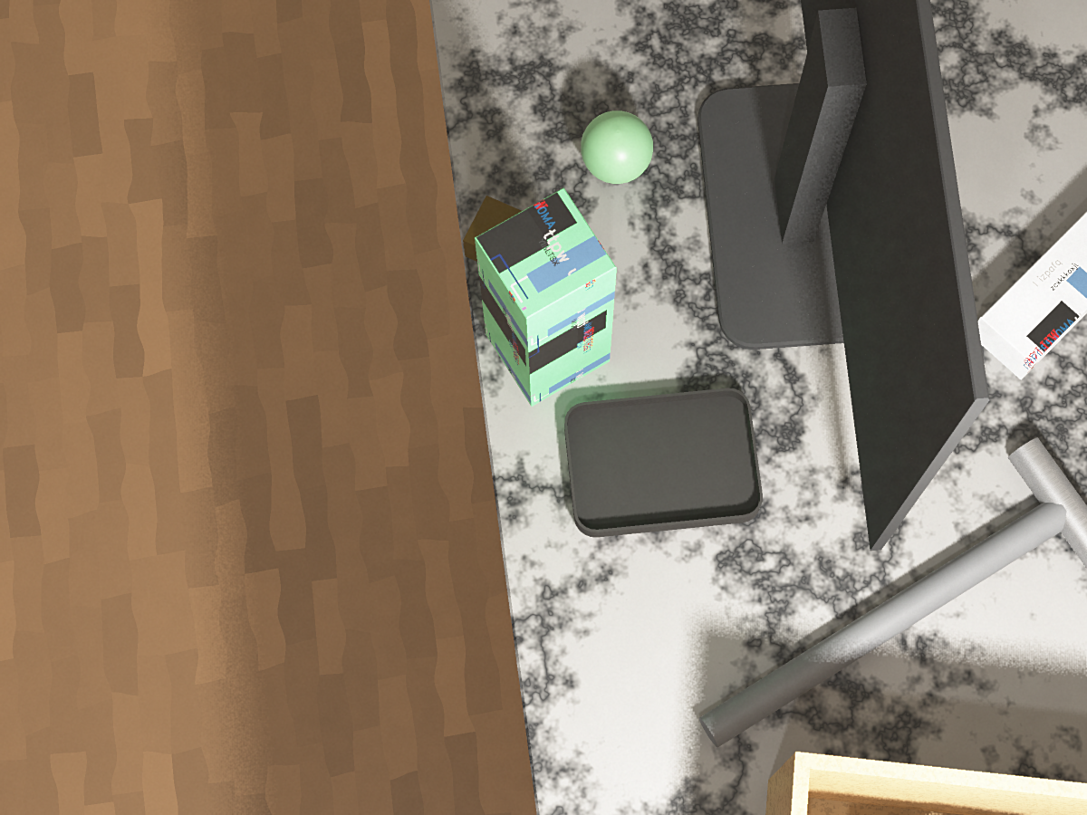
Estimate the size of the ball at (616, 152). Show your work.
Physical span ~ 5.6 cm
Endpoints: (616, 110), (616, 183)
Span in pixels = 183 - 110 = 73 px
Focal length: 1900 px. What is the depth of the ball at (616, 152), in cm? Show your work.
Distance = focal length * physical span / span in pixels = 1900 * 5.6 / 73 = 145.8 cm
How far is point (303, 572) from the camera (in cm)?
223.2
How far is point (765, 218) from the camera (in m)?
1.492
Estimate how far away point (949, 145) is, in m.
1.047
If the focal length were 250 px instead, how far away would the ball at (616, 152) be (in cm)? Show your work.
Distance = focal length * physical span / span in pixels = 250 * 5.6 / 73 = 19.2 cm
